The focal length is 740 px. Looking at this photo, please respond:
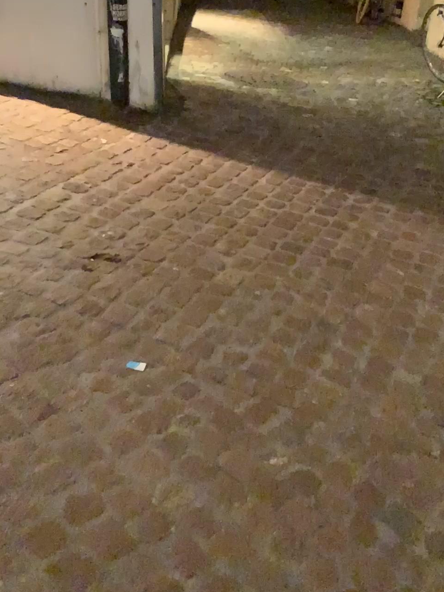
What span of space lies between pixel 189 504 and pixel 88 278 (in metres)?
1.10

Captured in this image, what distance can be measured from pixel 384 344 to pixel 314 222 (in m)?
0.91

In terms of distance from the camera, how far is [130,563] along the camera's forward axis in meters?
1.59

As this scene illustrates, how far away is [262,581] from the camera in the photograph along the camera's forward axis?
160 cm

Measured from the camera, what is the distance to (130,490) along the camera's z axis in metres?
1.78

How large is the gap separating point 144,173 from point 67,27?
4.19ft

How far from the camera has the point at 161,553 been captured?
1.63 meters

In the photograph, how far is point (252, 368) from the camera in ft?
7.50

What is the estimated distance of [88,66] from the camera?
4292 millimetres

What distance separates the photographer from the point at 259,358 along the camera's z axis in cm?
234

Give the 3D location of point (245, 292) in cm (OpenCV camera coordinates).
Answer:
(8, -1, 267)

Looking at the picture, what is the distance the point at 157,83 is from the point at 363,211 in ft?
5.79

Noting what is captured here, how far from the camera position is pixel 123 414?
2025mm

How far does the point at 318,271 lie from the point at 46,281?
1.02 m

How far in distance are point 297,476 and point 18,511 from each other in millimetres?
681

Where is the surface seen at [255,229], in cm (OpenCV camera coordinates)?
(14, -28, 312)

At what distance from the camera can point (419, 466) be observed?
1984 millimetres

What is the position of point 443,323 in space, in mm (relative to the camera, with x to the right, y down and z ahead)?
(800, 99, 2630)
